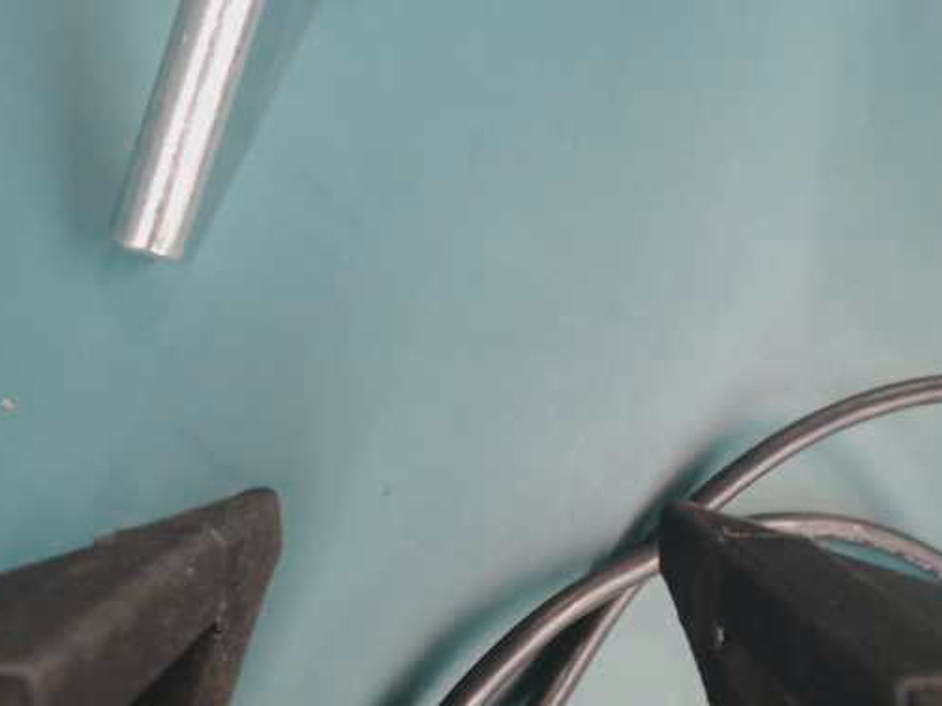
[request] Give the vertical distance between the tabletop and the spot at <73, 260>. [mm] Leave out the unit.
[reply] 0
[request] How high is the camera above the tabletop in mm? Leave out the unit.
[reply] 175
